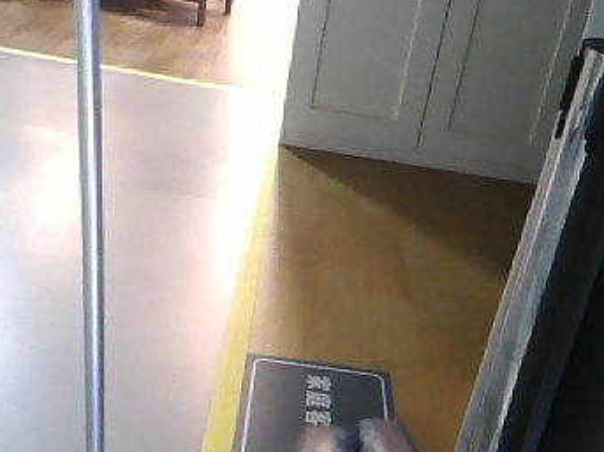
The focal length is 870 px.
(1) distance from camera to the surface at (442, 333) (meters)? A rough figure will do. Format: JSON
Solution: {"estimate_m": 2.2}
(2) distance from camera to the surface at (175, 217) (meters)? A rough figure will do. Format: JSON
Solution: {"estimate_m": 2.6}
(3) distance from camera to the surface at (317, 76) (meters)? A rough figure will do. Format: JSON
Solution: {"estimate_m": 3.2}
(4) distance from camera to the surface at (596, 21) (meters)? A rough figure will do. Format: JSON
Solution: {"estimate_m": 1.0}
(5) distance from camera to the surface at (215, 289) (meters)? A rough figure will do. Format: JSON
Solution: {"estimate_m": 2.2}
(6) distance from camera to the surface at (282, 384) (meters)? A rough figure will do. Format: JSON
Solution: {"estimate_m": 1.8}
